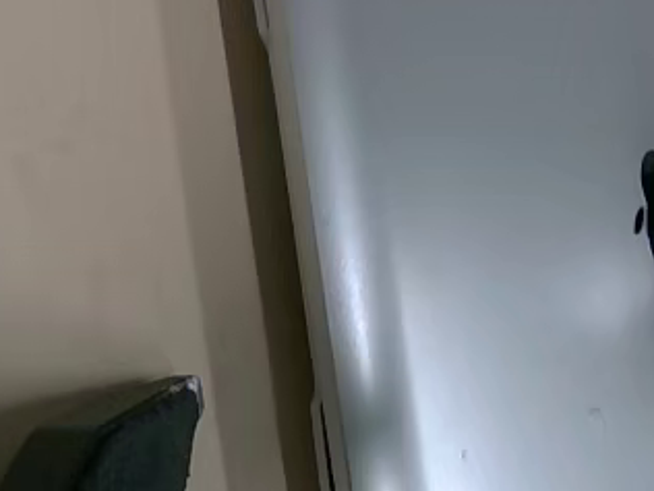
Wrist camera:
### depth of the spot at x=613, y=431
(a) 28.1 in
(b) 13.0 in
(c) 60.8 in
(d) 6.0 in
(d)

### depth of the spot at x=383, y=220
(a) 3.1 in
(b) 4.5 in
(b)

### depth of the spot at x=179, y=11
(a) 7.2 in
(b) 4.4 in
(b)

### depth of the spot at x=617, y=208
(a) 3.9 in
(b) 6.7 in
(b)

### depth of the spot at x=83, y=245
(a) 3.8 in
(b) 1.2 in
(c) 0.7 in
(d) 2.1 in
(a)

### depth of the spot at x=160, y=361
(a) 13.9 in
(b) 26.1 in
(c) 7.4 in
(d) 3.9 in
(d)

